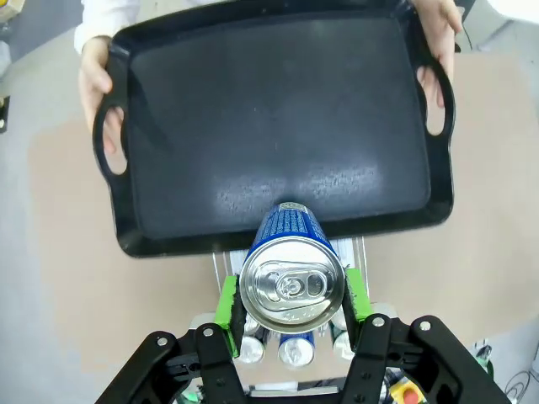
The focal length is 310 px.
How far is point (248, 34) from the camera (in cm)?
32.5
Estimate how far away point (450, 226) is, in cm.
49.5
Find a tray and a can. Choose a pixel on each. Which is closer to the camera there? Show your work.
Tray: pixel (258, 104), depth ≈ 33.2 cm
Can: pixel (292, 273), depth ≈ 13.2 cm
Comparison: 13.2 < 33.2
Closer to the camera: can
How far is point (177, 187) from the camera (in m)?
0.350
